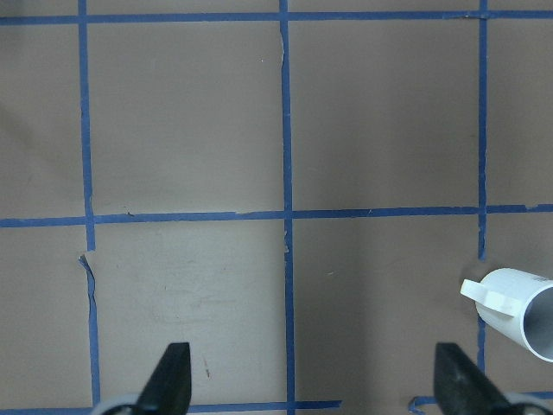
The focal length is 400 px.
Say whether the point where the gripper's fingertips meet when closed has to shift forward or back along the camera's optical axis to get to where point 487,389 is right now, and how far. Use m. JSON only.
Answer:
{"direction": "back", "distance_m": 0.047}

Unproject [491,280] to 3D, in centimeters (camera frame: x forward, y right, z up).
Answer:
(47.4, 25.0, -8.7)

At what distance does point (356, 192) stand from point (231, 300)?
202 millimetres

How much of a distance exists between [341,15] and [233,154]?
21.0cm

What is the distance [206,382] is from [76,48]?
1.412 ft

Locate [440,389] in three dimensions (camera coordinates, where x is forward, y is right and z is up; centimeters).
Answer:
(14.1, 5.6, -6.4)

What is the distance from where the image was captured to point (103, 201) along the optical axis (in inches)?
18.88

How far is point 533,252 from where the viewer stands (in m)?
0.497

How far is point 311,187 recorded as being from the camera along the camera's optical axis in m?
0.486

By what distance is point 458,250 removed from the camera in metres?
0.494

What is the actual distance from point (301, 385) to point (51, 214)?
36.8cm

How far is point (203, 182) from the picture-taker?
0.482 metres

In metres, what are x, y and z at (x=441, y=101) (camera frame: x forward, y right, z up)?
(0.486, 0.195, 0.128)

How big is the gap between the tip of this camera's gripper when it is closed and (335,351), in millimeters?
360

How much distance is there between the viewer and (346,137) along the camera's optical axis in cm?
48.4

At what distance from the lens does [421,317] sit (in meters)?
0.496

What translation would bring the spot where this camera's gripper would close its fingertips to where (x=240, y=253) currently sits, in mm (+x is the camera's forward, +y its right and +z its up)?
(326, -60, 1)

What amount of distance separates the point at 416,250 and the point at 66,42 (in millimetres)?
489

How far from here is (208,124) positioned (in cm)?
47.9

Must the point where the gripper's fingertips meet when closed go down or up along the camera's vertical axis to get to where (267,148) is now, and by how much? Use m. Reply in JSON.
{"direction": "up", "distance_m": 0.129}

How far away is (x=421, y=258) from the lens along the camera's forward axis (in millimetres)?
493

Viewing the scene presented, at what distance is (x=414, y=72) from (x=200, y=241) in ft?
1.085
